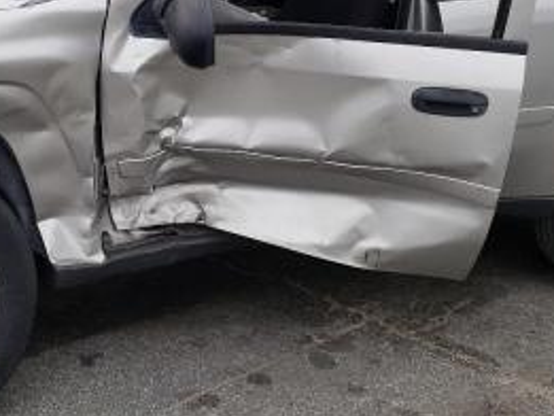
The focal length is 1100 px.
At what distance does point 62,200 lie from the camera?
3.14 m

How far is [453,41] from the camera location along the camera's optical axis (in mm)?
3408

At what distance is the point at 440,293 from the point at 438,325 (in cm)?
30

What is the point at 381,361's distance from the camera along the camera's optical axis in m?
3.77

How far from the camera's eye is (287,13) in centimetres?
400

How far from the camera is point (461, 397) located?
11.8ft

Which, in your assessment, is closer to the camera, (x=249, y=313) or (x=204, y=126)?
(x=204, y=126)

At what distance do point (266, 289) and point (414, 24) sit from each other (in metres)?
1.16

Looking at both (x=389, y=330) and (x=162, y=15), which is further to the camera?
(x=389, y=330)

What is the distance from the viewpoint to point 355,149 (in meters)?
3.39

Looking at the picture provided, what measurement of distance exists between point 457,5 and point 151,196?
1277mm

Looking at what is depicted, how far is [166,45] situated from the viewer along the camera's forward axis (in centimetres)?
314

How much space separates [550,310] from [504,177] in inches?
32.7

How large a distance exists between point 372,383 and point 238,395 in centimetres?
45

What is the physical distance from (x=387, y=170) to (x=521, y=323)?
1.04m

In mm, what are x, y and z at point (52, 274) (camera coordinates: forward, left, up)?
(3259, 669, -201)

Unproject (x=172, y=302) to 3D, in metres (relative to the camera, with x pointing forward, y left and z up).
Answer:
(4.08, 0.38, -0.35)

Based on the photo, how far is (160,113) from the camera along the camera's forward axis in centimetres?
322

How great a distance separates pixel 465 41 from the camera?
3.41 meters

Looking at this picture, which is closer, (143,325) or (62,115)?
(62,115)

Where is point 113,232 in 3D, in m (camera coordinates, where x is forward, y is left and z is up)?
(3.30, 0.49, -0.07)
